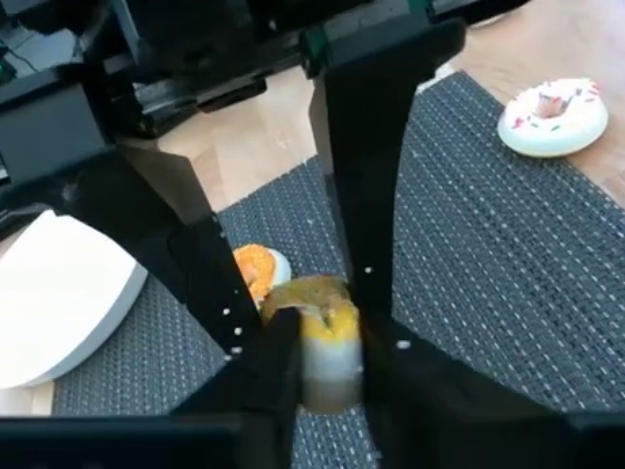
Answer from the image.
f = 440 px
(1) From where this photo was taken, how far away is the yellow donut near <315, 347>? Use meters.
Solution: 0.089 metres.
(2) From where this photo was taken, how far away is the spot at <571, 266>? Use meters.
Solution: 0.204 metres.
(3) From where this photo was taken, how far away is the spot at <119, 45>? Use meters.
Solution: 0.089 metres.
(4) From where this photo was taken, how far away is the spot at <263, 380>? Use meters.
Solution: 0.067 metres.
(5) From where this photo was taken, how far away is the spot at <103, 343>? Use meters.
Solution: 0.305 metres.
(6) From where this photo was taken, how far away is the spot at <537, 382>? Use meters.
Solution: 0.184 metres.
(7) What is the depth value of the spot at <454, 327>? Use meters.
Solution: 0.210 metres.
